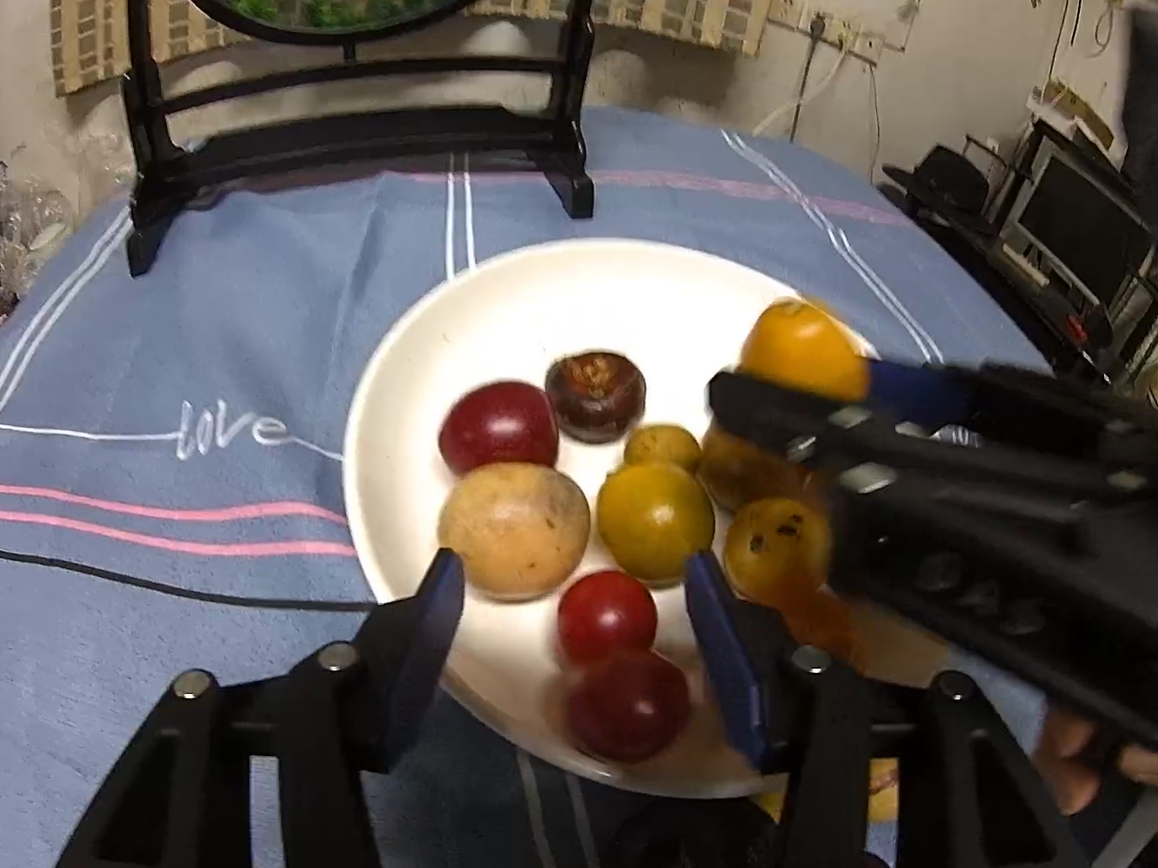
Q1. In this picture, how far from the camera is the cloth at pixel (x=153, y=426)?
A1. 18.2 centimetres.

Q2. Which object has the greater depth, the black stand at pixel (x=172, y=175) or the tan round fruit at pixel (x=518, y=524)?
A2. The black stand.

Q3. In three-dimensional space, how far apart are the black stand at pixel (x=172, y=175) and the cloth at pixel (x=153, y=426)?
A3. 25.3 centimetres.

Q4. To pick up the tan round fruit at pixel (x=518, y=524), how wide is it across?
A4. 4.2 centimetres.

